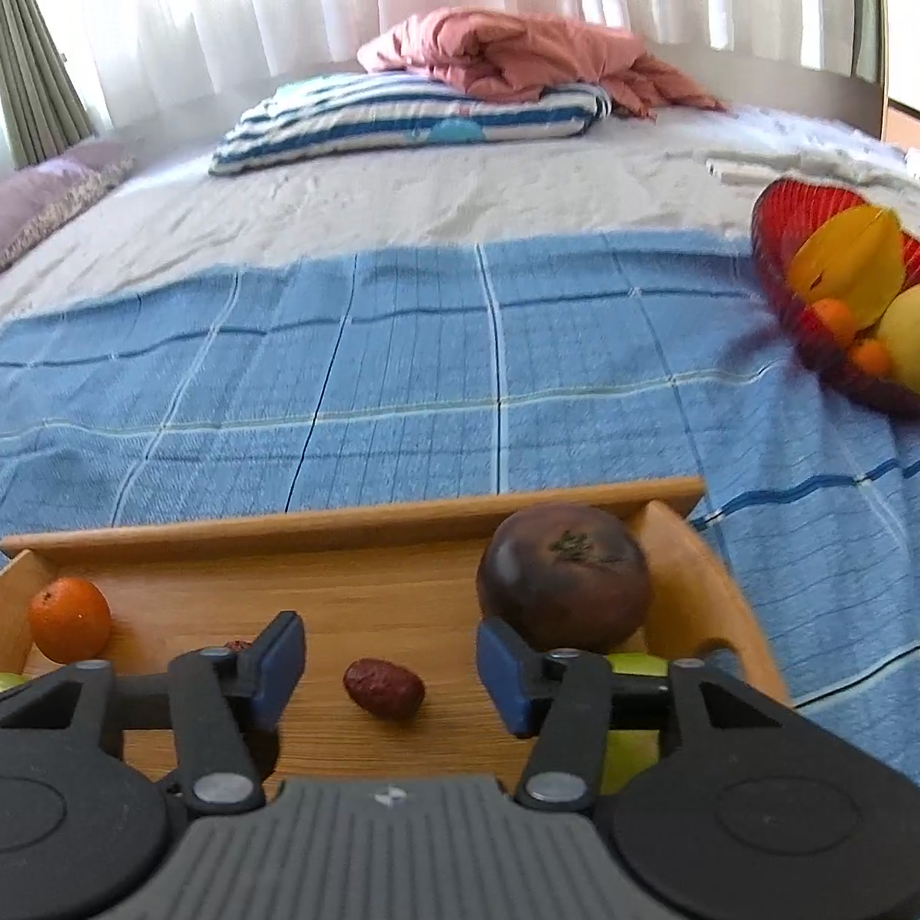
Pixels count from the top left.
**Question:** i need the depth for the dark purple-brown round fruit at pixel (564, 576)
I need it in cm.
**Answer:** 18.5 cm

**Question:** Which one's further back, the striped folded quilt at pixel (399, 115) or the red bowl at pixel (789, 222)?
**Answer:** The striped folded quilt

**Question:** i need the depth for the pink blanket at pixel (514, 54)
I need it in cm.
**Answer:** 71.4 cm

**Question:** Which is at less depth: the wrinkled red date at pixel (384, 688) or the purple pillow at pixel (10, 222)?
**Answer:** The wrinkled red date

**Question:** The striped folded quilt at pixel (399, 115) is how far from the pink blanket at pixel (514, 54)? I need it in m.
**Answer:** 0.222 m

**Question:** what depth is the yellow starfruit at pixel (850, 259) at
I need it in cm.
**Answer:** 27.5 cm

